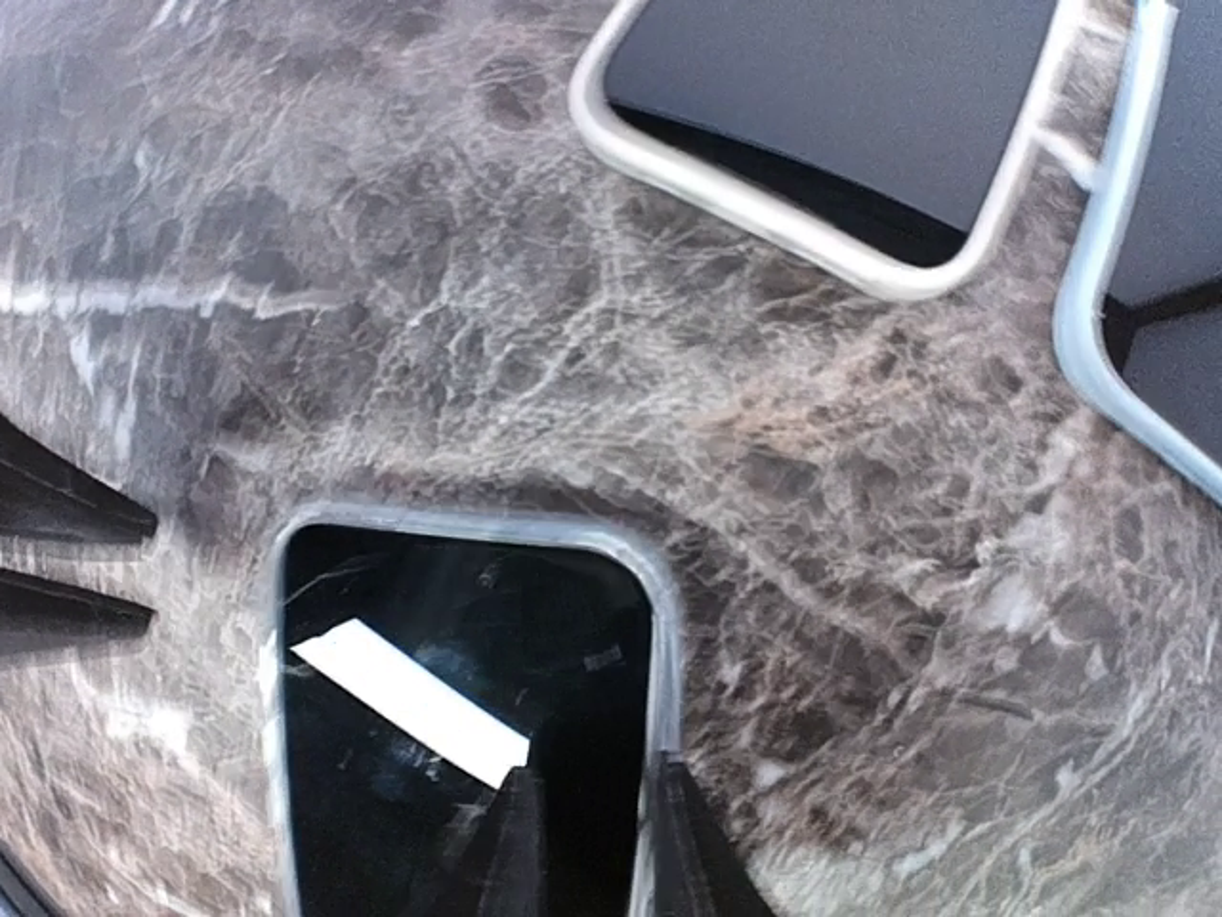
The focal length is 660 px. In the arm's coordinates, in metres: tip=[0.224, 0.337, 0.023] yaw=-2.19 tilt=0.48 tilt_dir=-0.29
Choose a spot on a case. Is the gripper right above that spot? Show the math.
Case: at (841, 98)
Where the gripper would land: (608, 758)
Offset right in the image ≈ 0.041 m
Offset up in the image ≈ 0.111 m
Image right, in the arm's axes = (cos(yaw), sin(yaw)) = (cos(-2.19), sin(-2.19)) = (-0.580, -0.814)
Image up, in the arm's axes = (-sin(yaw), cos(yaw)) = (0.814, -0.580)
Move = offset right × image right + offset up × image up = 0.041 × (-0.580, -0.814) + 0.111 × (0.814, -0.580) = (0.067, -0.098) m
New position = tip + move = (0.224, 0.337) + (0.067, -0.098) = (0.291, 0.239) m
Length of the move = √(0.067² + (-0.098)²) = 0.119 m
Lined up (within 0.02 m)? 0.119 ≥ 0.02, so no
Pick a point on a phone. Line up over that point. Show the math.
Phone: at (461, 726)
Where the gripper would land: (608, 758)
Offset right in the image ≈ -0.027 m
Offset up in the image ≈ 0.003 m
Image right, in the arm's axes = (cos(yaw), sin(yaw)) = (cos(-2.19), sin(-2.19)) = (-0.580, -0.814)
Image up, in the arm's axes = (-sin(yaw), cos(yaw)) = (0.814, -0.580)
Move = offset right × image right + offset up × image up = -0.027 × (-0.580, -0.814) + 0.003 × (0.814, -0.580) = (0.018, 0.020) m
New position = tip + move = (0.224, 0.337) + (0.018, 0.020) = (0.242, 0.357) m
Length of the move = √(0.018² + 0.020²) = 0.027 m
Lined up before moving (within 0.02 m)? 0.027 ≥ 0.02, so no
